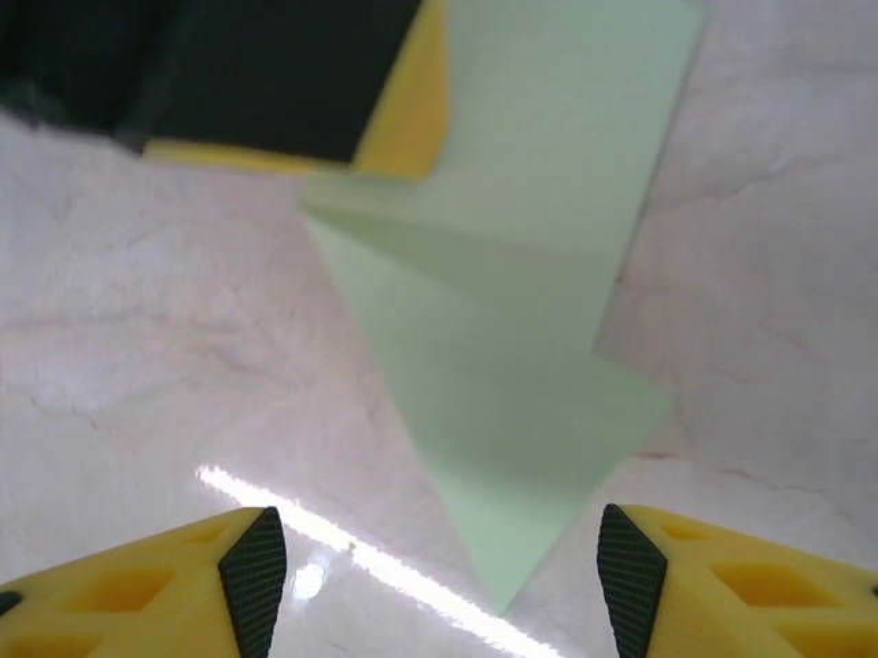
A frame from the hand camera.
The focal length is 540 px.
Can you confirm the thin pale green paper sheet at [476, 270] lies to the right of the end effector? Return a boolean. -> True
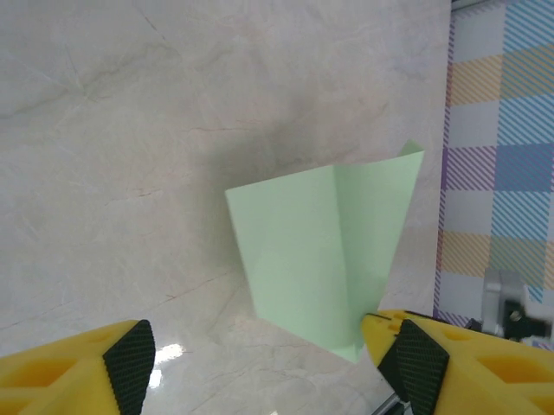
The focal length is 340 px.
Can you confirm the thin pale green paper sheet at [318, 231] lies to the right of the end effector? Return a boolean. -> True
